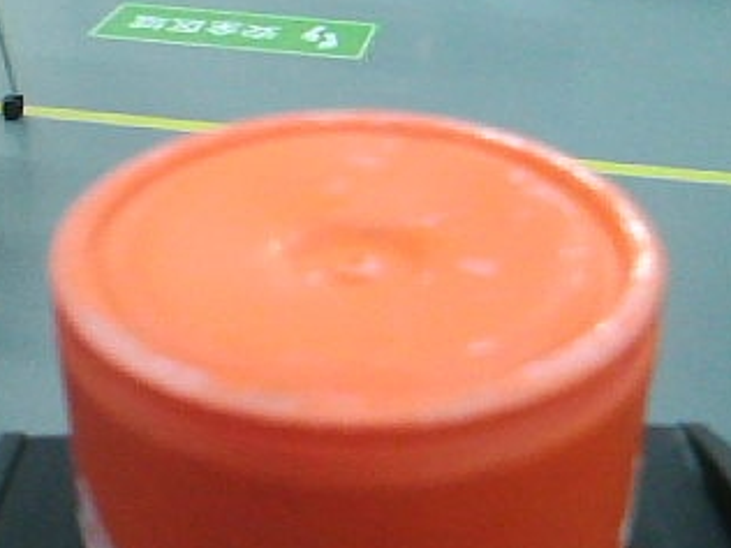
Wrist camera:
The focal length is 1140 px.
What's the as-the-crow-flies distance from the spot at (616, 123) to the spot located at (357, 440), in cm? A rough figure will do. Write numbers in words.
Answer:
two hundred sixty-six centimetres
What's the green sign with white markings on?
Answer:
the grey floor
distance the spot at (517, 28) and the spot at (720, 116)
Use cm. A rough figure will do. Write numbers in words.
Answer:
seventy-one centimetres
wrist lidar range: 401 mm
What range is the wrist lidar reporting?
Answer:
The wrist lidar is reporting 401 mm.
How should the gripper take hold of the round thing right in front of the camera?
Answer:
by its sides, gently
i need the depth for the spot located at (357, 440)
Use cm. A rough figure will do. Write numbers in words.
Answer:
seven centimetres
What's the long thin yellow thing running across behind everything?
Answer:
It's a yellow line marked on the floor.
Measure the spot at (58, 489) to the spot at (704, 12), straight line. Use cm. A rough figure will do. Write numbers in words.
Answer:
three hundred forty-four centimetres
